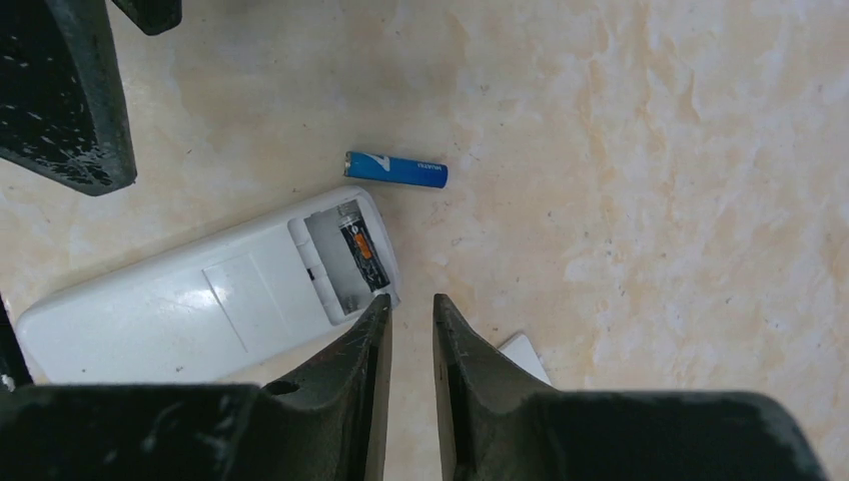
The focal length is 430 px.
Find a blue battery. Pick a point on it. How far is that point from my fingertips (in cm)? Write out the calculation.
Where the fingertips would meet: pixel (413, 303), depth ≈ 14.9 cm
Blue battery: pixel (366, 165), depth ≈ 17.2 cm
Ahead = object depth - fingertip depth = 17.2 - 14.9 = 2.3 cm
Right of the fingertips ≈ -1.9 cm
Down from the fingertips ≈ -5.1 cm
Distance = √(ahead² + right² + down²) = √(2.3² + (-1.9)² + (-5.1)²) = 5.9 cm
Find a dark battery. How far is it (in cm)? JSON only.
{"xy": [351, 224], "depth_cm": 17.3}
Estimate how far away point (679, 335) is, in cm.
26.7
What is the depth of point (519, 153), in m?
0.20
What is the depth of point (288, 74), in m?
0.16
